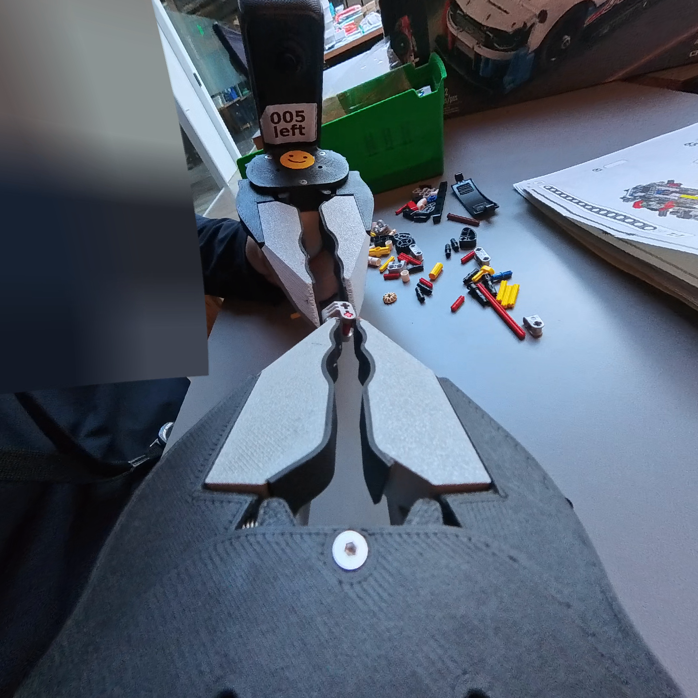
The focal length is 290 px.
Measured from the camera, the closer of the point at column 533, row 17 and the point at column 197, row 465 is the point at column 197, row 465.
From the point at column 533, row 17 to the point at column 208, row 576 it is 0.675 meters.
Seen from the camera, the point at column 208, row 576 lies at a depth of 0.046 meters.
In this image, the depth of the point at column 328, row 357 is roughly 0.105 meters.
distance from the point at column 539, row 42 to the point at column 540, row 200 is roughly 0.364 meters
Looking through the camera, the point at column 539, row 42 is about 0.422 meters away.
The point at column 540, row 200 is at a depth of 0.260 meters.
